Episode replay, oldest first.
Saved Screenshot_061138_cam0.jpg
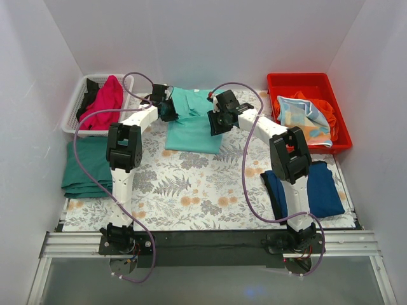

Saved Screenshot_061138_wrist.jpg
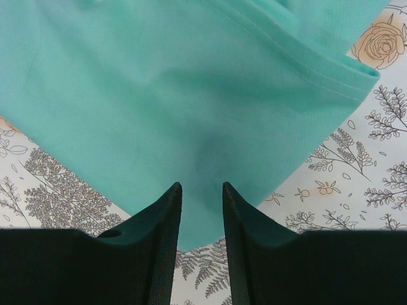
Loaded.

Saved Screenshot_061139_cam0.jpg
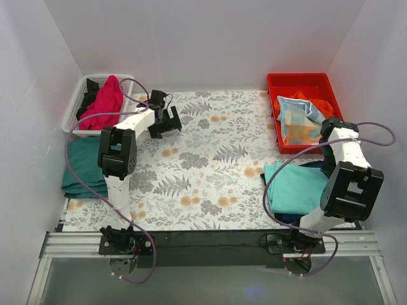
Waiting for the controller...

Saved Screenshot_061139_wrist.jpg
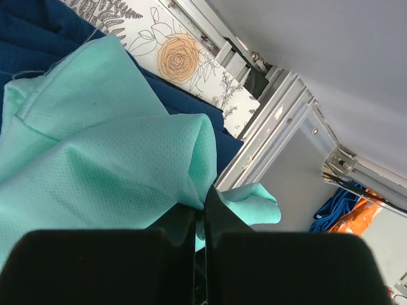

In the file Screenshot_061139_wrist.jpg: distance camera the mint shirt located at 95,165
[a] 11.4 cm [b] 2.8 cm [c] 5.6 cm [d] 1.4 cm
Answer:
[a] 11.4 cm
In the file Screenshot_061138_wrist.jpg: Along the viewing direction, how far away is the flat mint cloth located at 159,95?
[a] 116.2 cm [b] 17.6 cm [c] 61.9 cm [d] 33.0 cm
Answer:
[b] 17.6 cm
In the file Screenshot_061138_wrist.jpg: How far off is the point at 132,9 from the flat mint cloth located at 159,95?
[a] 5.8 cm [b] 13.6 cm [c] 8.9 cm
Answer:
[a] 5.8 cm
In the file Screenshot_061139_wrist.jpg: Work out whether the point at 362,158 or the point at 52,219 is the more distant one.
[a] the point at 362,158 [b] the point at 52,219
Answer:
[a] the point at 362,158
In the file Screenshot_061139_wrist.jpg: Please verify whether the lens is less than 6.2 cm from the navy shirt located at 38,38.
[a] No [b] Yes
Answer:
[a] No
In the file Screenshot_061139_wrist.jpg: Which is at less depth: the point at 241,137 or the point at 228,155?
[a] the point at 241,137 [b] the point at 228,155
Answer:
[b] the point at 228,155
